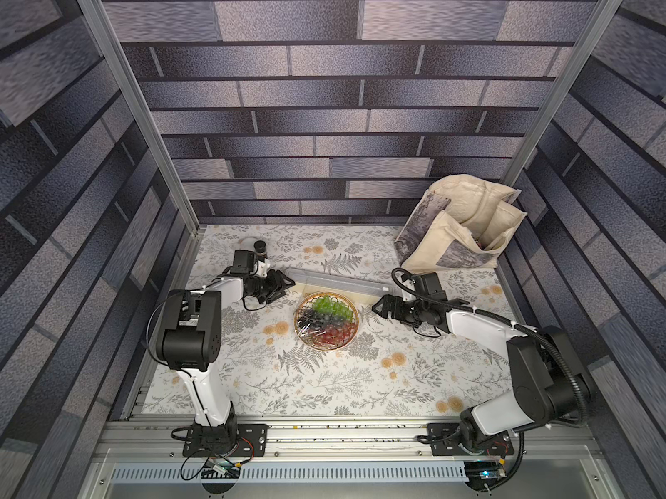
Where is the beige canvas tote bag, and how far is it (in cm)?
(461, 222), 109.1 cm
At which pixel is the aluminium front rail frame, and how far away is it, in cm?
(377, 459), 74.4 cm
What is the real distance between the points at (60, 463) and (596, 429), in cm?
124.3
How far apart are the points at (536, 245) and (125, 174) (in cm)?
125.3
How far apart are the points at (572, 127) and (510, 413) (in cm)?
76.5
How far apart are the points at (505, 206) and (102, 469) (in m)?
1.281
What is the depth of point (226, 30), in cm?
76.1
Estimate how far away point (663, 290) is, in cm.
60.0
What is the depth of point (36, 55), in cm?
57.5
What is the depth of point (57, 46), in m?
0.624
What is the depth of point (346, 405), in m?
0.808
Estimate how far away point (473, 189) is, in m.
0.997
